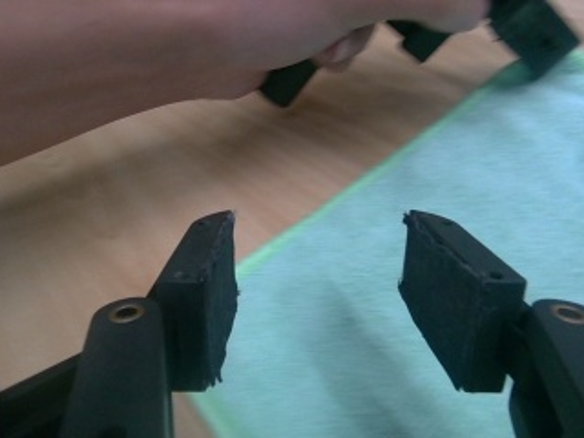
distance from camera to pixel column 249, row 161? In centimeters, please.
Estimated at 20.7 cm.
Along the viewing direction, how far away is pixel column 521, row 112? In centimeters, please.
20.2 cm or so.
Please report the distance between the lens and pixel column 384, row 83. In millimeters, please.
Estimated at 234 mm.
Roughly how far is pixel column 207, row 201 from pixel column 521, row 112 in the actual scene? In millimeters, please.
Around 165 mm.
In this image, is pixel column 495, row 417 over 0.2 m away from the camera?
no
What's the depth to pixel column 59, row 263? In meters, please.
Its depth is about 0.181 m.
